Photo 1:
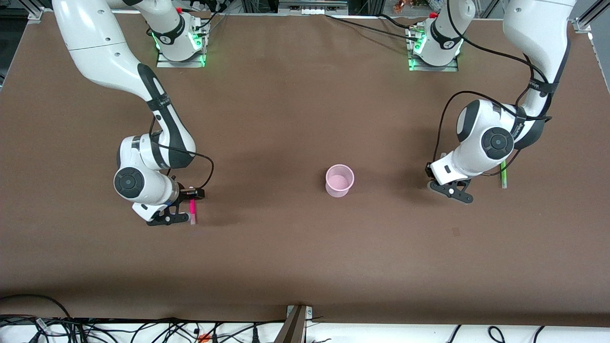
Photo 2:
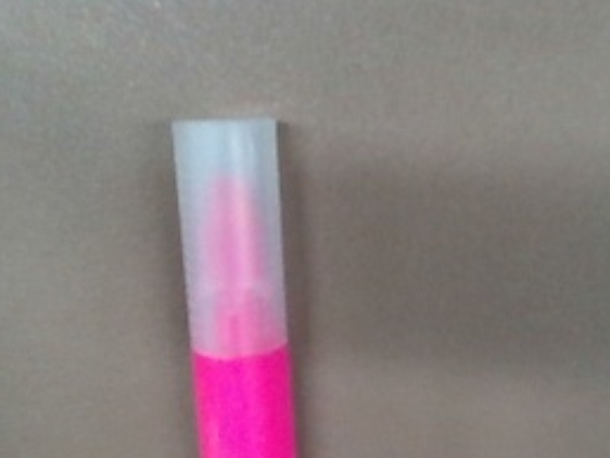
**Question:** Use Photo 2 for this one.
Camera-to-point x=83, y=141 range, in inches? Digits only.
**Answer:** 5.6

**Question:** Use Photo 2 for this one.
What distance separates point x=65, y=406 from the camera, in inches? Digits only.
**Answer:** 5.8

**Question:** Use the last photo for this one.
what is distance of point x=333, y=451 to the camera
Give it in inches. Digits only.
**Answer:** 5.8

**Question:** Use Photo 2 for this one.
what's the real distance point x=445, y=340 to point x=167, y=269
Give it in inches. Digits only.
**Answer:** 1.8

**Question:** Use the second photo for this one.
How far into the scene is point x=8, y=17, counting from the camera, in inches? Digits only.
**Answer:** 5.5

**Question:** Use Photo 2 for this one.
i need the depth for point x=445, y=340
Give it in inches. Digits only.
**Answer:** 5.6

